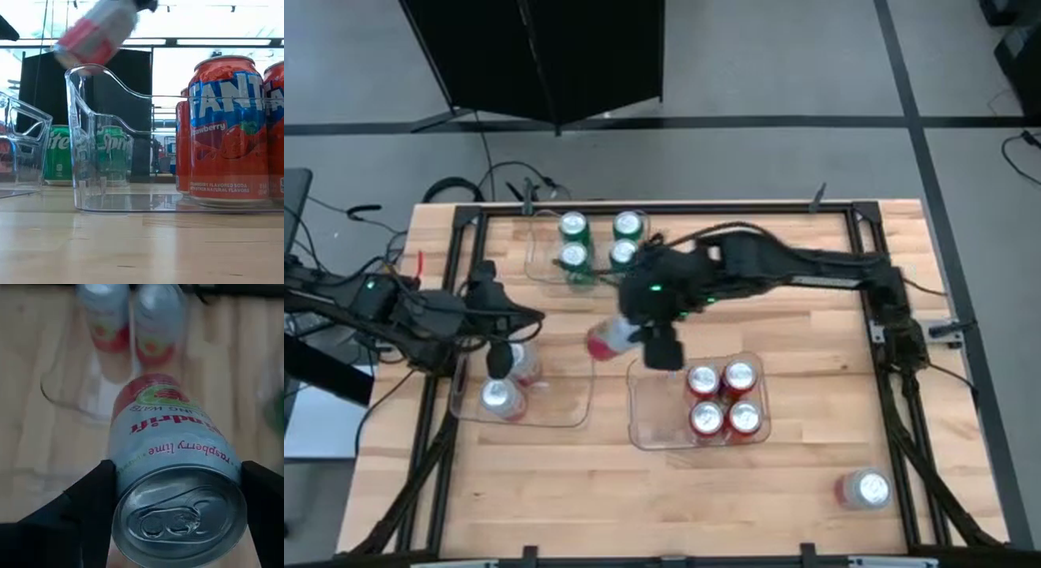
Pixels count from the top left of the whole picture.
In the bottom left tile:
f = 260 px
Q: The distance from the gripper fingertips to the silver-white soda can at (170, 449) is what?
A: 1.9 centimeters
